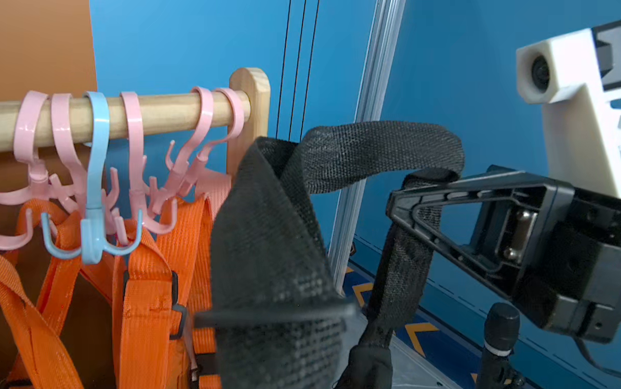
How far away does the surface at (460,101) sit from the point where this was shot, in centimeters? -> 71.1 centimeters
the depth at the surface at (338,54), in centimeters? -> 71.8 centimeters
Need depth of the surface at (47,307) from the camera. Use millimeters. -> 258 millimeters
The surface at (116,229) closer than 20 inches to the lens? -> yes
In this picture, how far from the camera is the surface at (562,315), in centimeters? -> 18.1 centimeters
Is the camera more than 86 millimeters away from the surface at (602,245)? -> yes
